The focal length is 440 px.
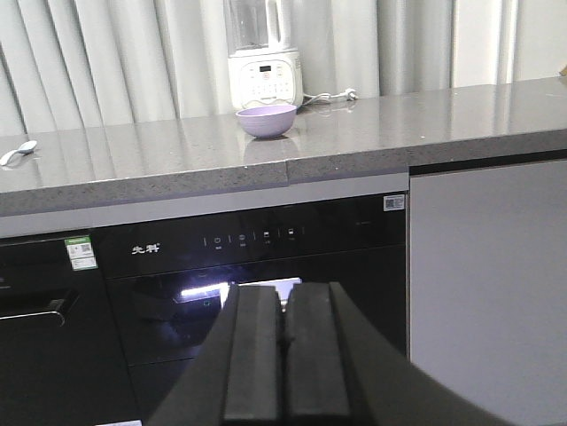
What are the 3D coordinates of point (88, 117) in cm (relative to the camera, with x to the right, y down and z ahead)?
(-60.3, -25.5, 138.0)

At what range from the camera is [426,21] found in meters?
1.360

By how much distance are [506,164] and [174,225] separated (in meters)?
0.636

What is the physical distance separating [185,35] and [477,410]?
1386 mm

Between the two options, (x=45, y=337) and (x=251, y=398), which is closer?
(x=251, y=398)

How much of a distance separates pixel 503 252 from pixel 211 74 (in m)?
0.955

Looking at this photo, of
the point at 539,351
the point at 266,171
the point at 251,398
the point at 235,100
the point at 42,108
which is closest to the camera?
the point at 251,398

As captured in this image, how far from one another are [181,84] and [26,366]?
2.788 ft

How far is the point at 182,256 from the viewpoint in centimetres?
85.4

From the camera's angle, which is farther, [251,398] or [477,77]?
[477,77]

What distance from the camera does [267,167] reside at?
0.787 metres

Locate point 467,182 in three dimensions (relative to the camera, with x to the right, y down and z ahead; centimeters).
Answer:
(34.9, -3.2, 82.8)

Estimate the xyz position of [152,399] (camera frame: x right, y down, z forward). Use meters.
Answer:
(-0.279, 0.434, 0.960)

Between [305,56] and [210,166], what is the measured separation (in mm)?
701

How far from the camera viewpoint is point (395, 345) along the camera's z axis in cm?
94.8

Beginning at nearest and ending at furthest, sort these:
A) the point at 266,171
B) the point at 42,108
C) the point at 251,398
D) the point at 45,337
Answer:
1. the point at 251,398
2. the point at 266,171
3. the point at 45,337
4. the point at 42,108

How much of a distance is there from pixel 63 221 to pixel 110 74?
0.684 m

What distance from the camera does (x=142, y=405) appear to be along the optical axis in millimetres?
963

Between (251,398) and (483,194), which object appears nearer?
(251,398)

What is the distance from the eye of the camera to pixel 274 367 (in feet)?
0.265

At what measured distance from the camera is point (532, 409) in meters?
1.028

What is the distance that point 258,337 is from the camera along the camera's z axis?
0.089 meters

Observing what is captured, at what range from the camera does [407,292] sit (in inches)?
35.53
